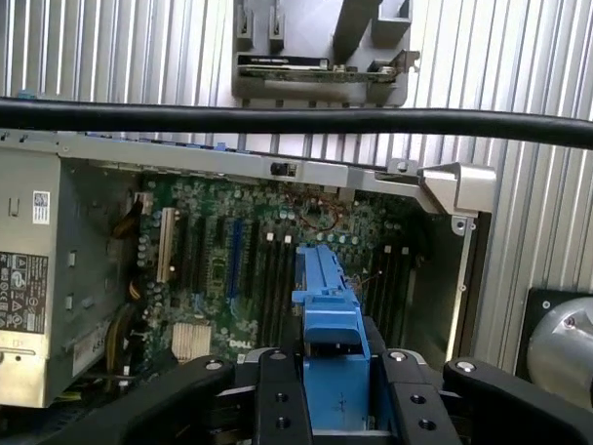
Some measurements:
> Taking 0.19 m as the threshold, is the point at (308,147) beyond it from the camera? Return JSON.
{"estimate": true}
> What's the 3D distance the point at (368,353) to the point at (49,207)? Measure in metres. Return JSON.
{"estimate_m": 0.290}
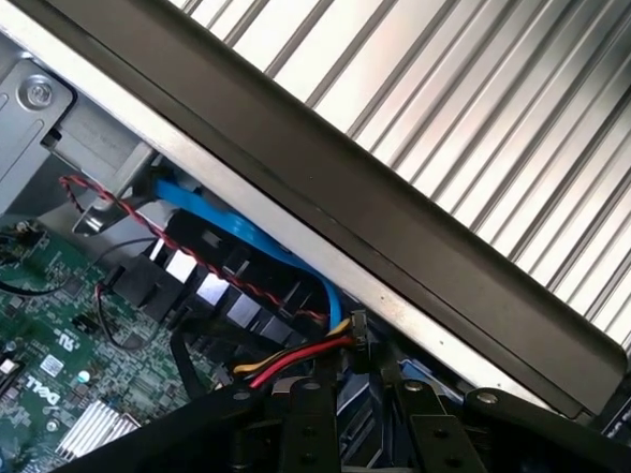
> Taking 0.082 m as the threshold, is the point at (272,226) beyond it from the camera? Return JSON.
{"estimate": true}
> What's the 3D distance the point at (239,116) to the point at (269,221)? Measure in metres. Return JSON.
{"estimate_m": 0.041}
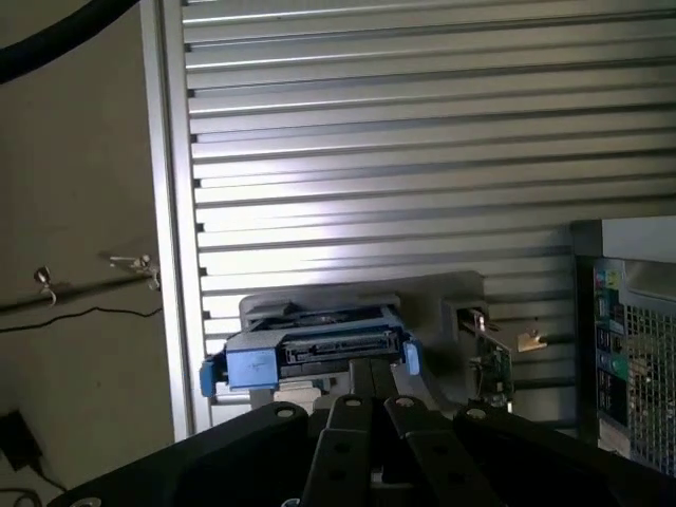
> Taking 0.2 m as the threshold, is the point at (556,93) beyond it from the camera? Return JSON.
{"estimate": true}
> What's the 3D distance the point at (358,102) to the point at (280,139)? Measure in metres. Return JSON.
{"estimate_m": 0.075}
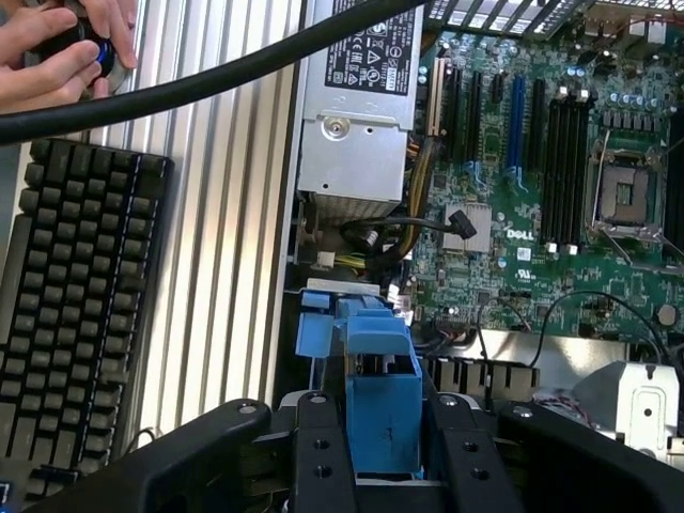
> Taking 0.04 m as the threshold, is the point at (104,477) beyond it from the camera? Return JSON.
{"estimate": true}
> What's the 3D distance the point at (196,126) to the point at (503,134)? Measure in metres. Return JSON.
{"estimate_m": 0.304}
